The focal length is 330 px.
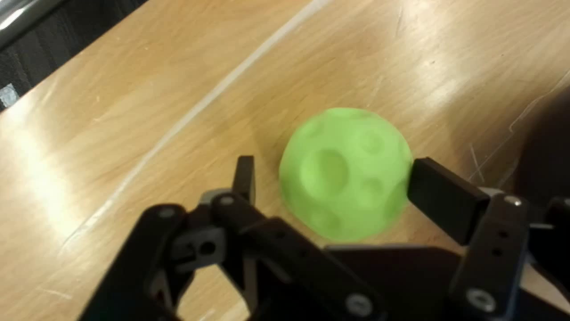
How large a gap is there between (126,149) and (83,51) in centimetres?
5.7

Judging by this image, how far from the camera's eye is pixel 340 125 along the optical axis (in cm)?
14.5

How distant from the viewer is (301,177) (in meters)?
0.146

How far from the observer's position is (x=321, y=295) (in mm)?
71

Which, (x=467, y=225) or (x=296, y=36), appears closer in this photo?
(x=467, y=225)

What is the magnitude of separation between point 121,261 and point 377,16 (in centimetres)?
18.6

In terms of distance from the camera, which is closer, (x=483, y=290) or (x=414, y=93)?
(x=483, y=290)

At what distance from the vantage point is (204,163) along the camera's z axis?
0.601 ft

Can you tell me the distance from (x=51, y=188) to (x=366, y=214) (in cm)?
16.3

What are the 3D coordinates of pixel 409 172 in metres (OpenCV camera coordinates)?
(0.057, 0.005, 0.150)

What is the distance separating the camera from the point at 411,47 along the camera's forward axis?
0.647 ft

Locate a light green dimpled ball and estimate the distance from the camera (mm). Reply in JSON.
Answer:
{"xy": [345, 179], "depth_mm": 139}

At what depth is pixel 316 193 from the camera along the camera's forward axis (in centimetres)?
14.4

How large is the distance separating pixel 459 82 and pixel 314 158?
0.393ft

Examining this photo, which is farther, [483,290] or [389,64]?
[389,64]

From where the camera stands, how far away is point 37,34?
17.4 centimetres

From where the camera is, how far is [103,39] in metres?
0.178

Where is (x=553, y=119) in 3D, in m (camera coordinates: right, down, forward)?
(0.165, -0.026, 0.201)
